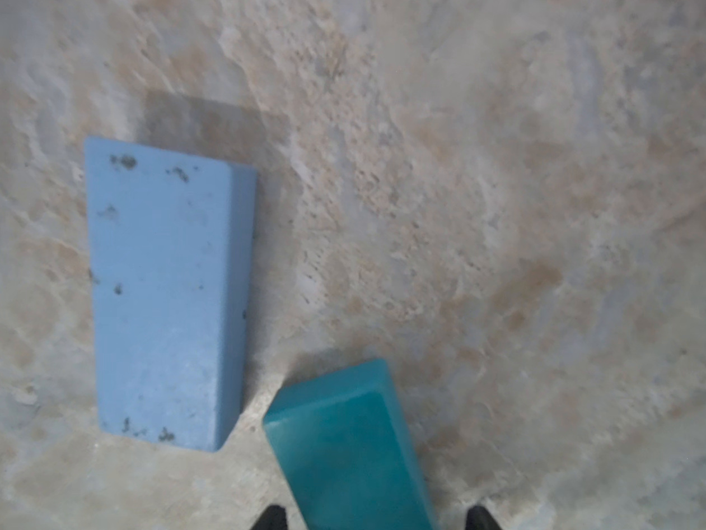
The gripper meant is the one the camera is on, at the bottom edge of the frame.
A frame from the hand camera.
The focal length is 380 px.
Relative to the gripper's fingertips, the teal block at (349, 441) is positioned 0.3 inches to the left, 1.1 inches up and 0.0 inches back.
The axial distance from the jaws to the light blue block at (162, 291) is 0.3 inches.
Aligning the claw with the light blue block at (162, 291) in the tool frame takes 1.8 inches to the left and 2.2 inches up.
